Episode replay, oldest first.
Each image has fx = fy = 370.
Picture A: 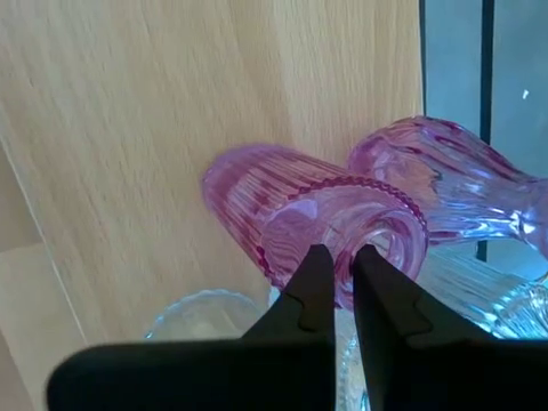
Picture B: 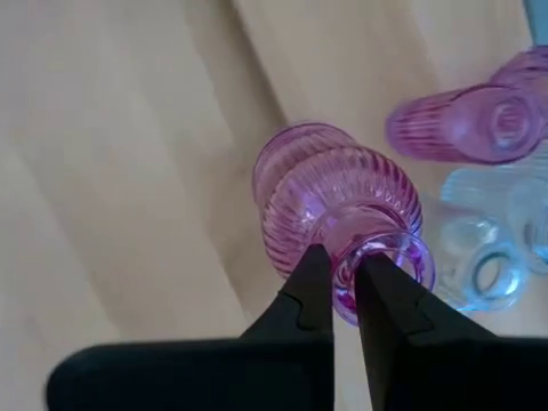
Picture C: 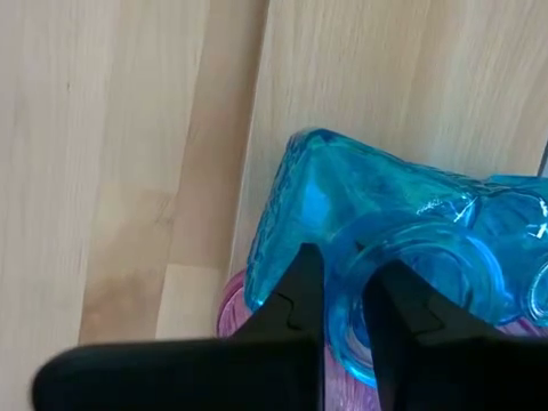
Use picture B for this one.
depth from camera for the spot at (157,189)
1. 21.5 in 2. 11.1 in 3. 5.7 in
2
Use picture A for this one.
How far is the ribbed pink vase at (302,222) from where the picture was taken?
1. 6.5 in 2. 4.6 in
2
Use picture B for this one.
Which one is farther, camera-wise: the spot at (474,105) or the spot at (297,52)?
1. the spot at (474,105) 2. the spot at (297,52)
2
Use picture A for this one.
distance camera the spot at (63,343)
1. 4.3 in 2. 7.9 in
2
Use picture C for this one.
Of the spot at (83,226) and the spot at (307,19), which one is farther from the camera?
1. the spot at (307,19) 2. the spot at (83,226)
2
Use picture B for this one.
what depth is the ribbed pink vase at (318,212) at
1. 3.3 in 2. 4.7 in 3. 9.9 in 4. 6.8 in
2
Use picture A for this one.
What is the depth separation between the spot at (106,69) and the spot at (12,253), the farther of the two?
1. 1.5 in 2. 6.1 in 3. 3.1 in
1
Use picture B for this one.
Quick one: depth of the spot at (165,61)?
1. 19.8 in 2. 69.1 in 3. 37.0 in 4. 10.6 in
4
